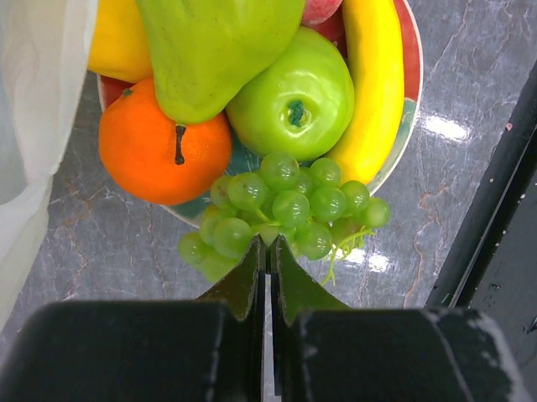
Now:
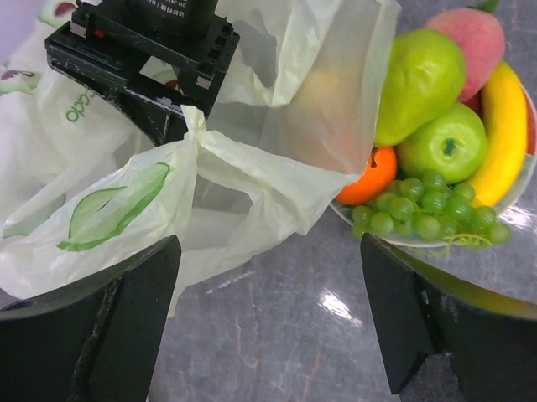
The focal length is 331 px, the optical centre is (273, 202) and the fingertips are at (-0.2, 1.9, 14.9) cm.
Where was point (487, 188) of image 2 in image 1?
[359, 160]
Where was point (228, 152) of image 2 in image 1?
out of view
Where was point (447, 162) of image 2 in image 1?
[297, 135]
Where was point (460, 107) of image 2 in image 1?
[308, 41]
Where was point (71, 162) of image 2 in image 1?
out of view
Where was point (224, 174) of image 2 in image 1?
out of view
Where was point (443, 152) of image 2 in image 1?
[288, 121]
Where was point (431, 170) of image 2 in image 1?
[276, 151]
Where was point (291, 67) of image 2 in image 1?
out of view
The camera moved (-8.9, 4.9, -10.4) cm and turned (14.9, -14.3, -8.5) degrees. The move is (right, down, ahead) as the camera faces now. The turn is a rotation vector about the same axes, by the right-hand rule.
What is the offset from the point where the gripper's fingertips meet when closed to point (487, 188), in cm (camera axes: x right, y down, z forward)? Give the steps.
Same point in image 1: (359, 160)
Lens distortion: small
Without the rotation = (359, 160) rotated by (-14.9, 14.3, 8.5) degrees = (456, 268)
Shift in y = 268 - 188 = 80 px
Pixels from centre = 268 - 202 = 66 px
Depth = (focal length × move down - pixels from centre × move ahead) / shift = (331 × 4.9 - 66 × (-10.4)) / 80 = (1621.9 - (-686.4)) / 80 = 2308.3 / 80 = 28.9 cm
Right of the camera ≈ 18.9 cm
Down from the camera ≈ -1.2 cm
Offset = (right, down, depth) - fingertips = (18.9, -1.2, 28.9) - (-0.2, 1.9, 14.9) = (19.1, -3.1, 14.0) cm
If I closed now, would that point be between the fingertips? no
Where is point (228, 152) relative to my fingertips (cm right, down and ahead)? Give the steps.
Same point in image 1: out of view, so can't triangulate
Estimated depth ≈ 17.6 cm
Right of the camera = (x - centre x) × depth / focal length = (228 - 273) × 17.6 / 331 = -2.4 cm
Down from the camera = (y - centre y) × depth / focal length = (152 - 202) × 17.6 / 331 = -2.7 cm
Offset = (right, down, depth) - fingertips = (-2.4, -2.7, 17.6) - (-0.2, 1.9, 14.9) = (-2.2, -4.6, 2.7) cm
If I closed now, would that point be between the fingertips? no
